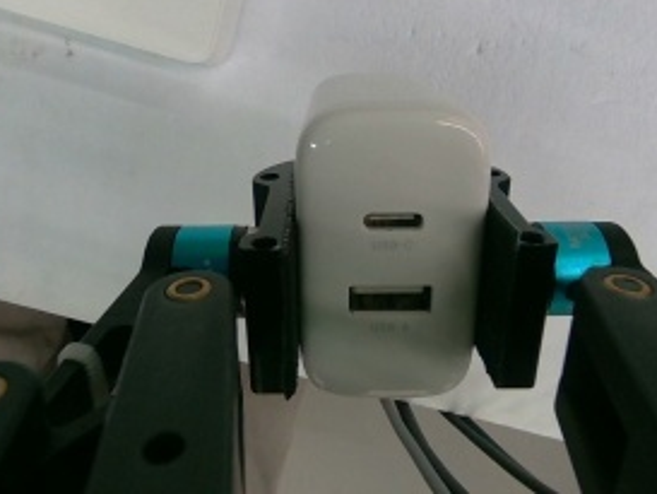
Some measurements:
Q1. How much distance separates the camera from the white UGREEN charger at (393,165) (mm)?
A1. 90 mm

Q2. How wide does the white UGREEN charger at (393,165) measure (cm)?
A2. 3.3 cm

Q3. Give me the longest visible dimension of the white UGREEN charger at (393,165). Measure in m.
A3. 0.062 m

